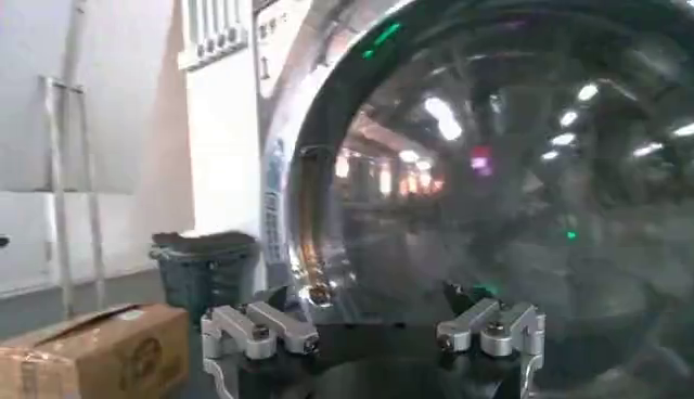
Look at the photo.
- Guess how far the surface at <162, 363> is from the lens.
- 105.1 cm
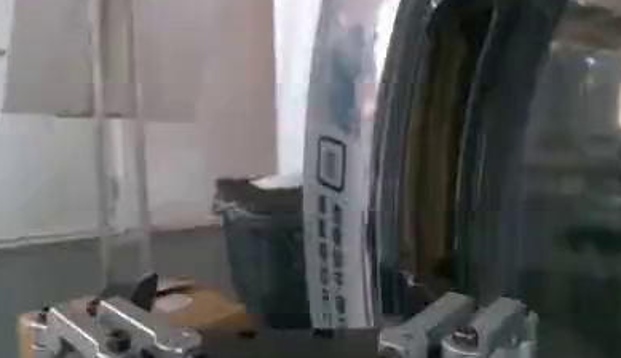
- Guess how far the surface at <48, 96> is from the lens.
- 117.2 cm
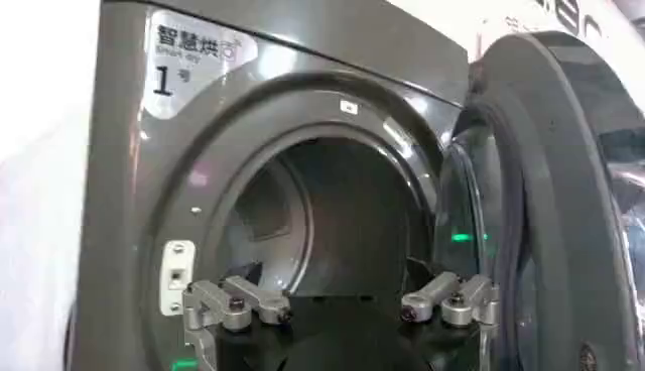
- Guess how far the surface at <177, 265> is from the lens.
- 38.5 cm
